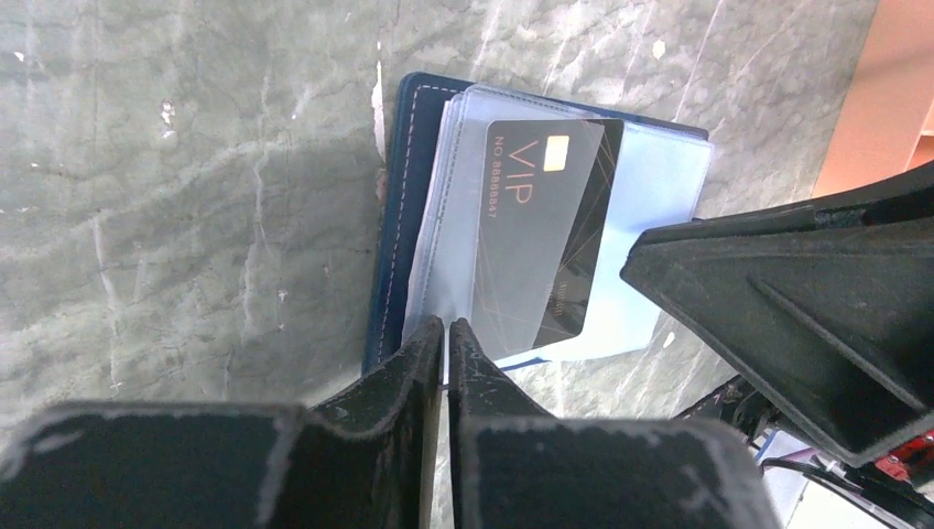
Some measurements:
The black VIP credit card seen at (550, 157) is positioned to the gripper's right.
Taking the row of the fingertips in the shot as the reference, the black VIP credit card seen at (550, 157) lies above it.
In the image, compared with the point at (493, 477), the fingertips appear higher.
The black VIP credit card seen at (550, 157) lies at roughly 14.8 centimeters from the camera.
